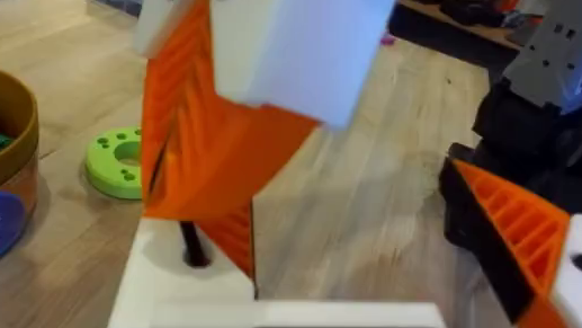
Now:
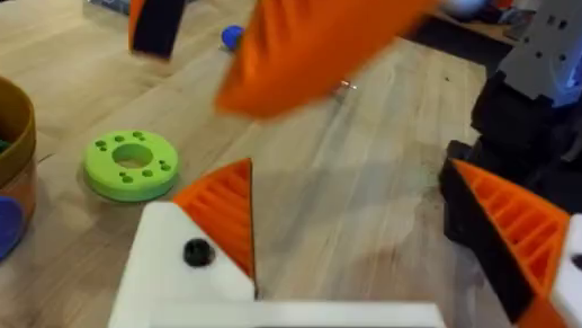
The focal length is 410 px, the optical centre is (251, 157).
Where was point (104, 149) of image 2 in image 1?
[106, 146]
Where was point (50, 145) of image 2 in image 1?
[52, 142]
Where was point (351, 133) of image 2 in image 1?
[353, 134]
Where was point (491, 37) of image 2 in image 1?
[493, 41]
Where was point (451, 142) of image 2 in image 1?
[453, 144]
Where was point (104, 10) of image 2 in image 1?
[107, 8]
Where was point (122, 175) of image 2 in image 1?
[124, 172]
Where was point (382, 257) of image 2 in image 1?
[382, 258]
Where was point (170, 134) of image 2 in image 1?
hidden
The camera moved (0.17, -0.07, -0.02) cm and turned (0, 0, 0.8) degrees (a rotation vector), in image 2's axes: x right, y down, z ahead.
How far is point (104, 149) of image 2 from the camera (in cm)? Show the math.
Match in image 1: (106, 146)
Lens distortion: small
Without the rotation = (106, 146) rotated by (0, 0, -0.8) degrees = (106, 148)
Parallax in x = 106 - 104 = 2 px, too small to triangulate
Depth by eye ≈ 39.4 cm
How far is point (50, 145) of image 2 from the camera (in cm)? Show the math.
Match in image 1: (52, 142)
Lens distortion: small
Without the rotation = (52, 142) rotated by (0, 0, -0.8) degrees = (52, 145)
Parallax in x = 52 - 50 = 2 px, too small to triangulate
Depth by eye ≈ 40.8 cm
